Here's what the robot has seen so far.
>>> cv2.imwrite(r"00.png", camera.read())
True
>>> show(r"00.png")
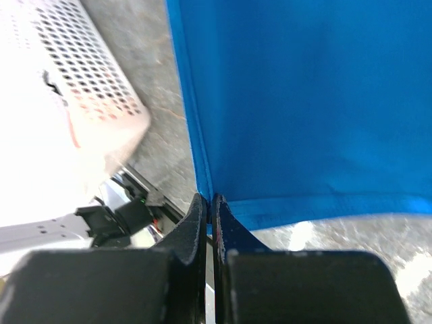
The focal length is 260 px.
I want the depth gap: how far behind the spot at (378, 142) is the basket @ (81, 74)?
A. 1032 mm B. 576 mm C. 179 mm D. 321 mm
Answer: C
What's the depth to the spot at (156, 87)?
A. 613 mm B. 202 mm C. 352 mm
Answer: C
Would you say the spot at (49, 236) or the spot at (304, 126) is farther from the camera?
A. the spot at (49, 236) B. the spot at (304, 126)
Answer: A
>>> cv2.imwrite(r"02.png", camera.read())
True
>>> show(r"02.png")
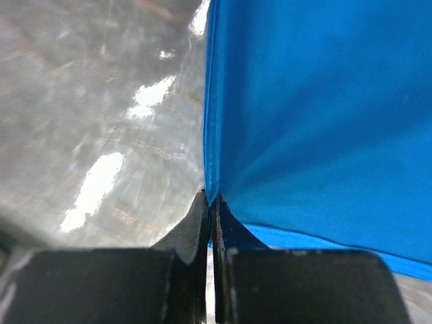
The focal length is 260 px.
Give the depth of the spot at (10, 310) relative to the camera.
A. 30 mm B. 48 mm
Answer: A
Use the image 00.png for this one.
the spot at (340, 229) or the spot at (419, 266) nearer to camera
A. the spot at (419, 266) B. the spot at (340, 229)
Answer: A
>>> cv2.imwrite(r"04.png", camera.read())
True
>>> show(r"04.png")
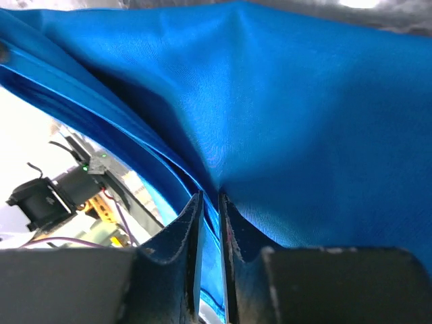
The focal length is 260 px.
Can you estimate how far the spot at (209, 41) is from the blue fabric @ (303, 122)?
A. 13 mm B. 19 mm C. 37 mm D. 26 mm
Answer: C
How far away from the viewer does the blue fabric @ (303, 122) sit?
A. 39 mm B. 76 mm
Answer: B
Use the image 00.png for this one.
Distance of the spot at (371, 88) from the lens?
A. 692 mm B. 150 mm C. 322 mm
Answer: B
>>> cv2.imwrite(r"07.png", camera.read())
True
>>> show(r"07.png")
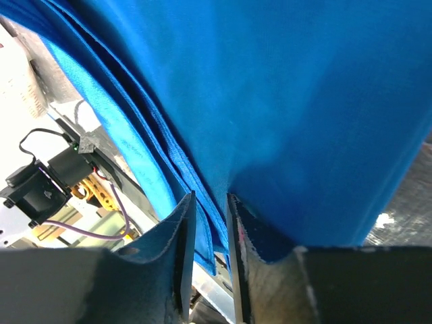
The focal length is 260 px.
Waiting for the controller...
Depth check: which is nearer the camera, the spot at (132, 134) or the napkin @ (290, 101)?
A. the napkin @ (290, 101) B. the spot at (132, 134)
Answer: A
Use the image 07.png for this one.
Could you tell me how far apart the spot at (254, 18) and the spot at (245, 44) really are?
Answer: 8 mm
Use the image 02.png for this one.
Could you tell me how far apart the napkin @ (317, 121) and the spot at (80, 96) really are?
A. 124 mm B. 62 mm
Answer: A
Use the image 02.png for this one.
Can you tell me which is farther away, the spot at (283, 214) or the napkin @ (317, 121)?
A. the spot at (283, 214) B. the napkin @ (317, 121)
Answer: A
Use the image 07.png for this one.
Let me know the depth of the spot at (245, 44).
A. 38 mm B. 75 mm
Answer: B
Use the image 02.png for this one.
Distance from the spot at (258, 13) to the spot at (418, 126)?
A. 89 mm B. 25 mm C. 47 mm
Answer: A
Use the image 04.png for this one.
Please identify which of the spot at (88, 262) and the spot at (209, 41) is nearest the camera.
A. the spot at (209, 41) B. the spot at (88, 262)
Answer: B
